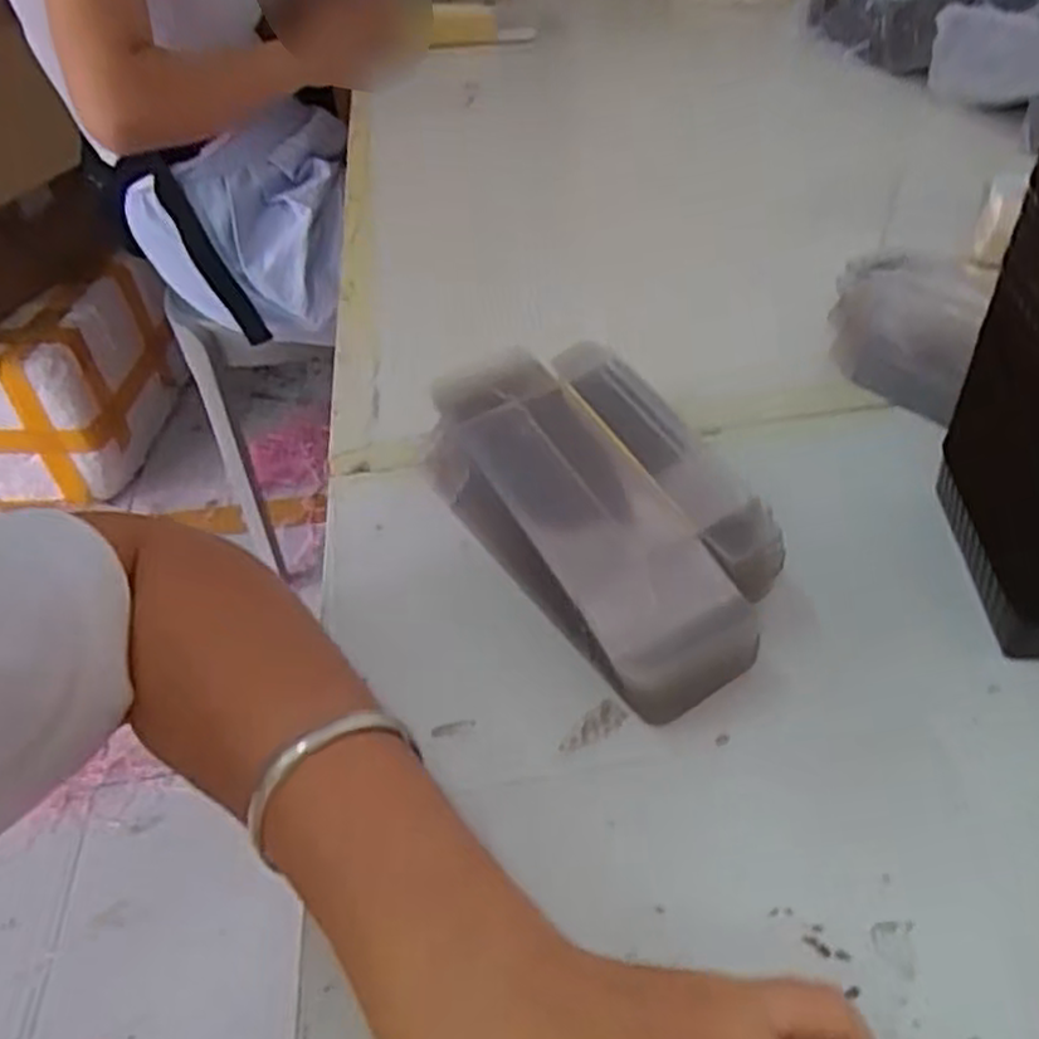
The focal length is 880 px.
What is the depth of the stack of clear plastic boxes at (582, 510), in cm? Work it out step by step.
Opposite edges: (475, 368), (751, 667)
True size ≈ 18.3 cm
Size in the image = sqrt((751 - 475)^2 + (667 - 368)^2) = 407 px
Depth = focal length * true size / size in the image = 880 * 18.3 / 407 = 39.6 cm
